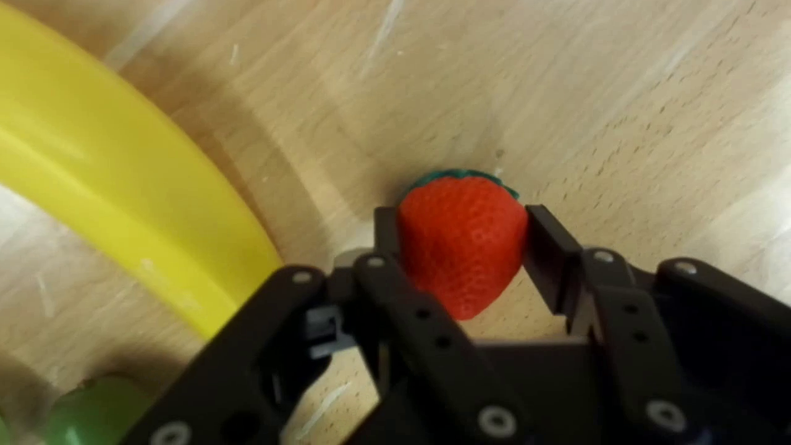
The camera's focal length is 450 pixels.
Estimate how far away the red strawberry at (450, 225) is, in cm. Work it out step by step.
Physical size ≈ 4.6 cm
Endpoints: (410, 190), (512, 279)
Size in the image = √((512 - 410)² + (279 - 190)²) = 135 px
Distance = focal length · physical size / size in the image = 450 · 4.6 / 135 = 15.3 cm
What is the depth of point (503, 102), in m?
0.165
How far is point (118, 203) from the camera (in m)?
0.119
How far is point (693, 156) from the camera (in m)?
0.194
